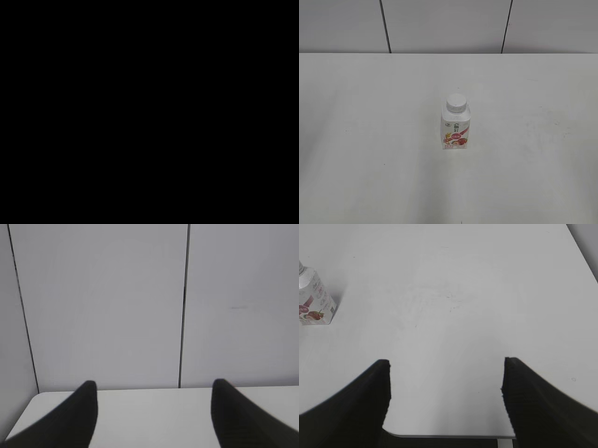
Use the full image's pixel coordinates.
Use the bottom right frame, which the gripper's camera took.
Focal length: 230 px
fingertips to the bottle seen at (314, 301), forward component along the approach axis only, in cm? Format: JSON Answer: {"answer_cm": 29.3}
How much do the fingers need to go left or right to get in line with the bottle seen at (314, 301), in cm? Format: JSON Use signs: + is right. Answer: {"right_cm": -22.7}
